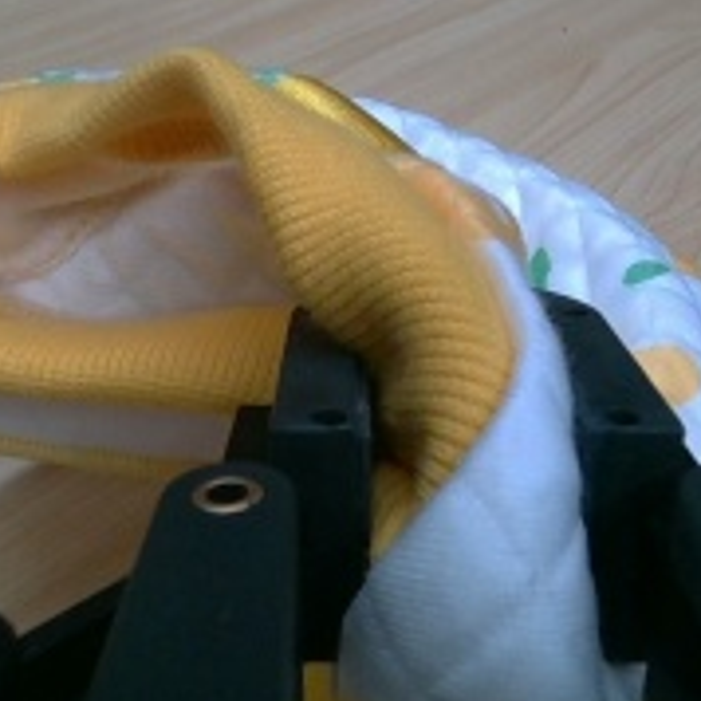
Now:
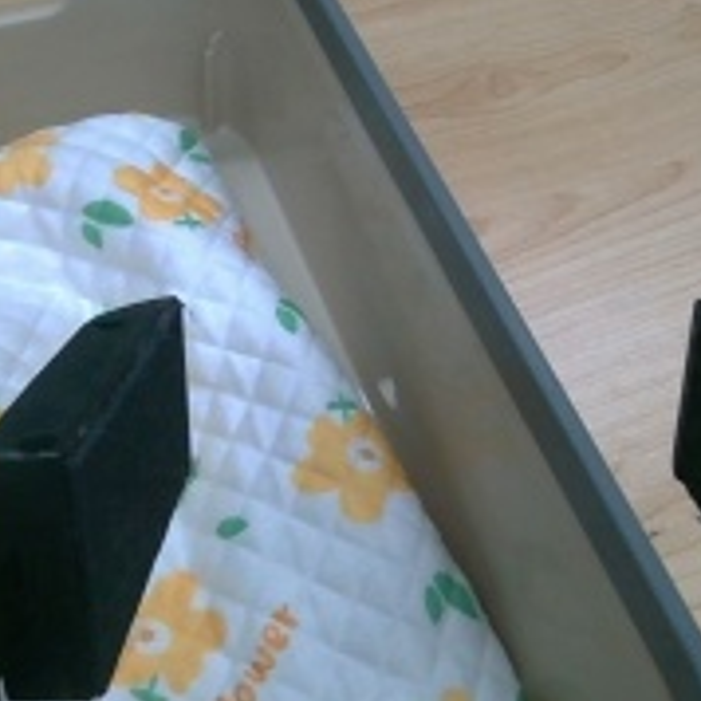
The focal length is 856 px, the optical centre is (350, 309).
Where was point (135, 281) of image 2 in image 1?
out of view
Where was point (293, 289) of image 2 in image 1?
out of view
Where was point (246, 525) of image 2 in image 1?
out of view
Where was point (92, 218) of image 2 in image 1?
out of view
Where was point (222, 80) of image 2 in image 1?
out of view
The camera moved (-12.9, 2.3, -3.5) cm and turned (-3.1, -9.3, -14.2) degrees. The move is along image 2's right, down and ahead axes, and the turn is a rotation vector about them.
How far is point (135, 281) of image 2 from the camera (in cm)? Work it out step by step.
Same point in image 1: out of view, so can't triangulate
Depth: about 22.1 cm
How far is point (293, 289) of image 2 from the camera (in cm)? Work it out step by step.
Same point in image 1: out of view, so can't triangulate
Depth: about 26.5 cm
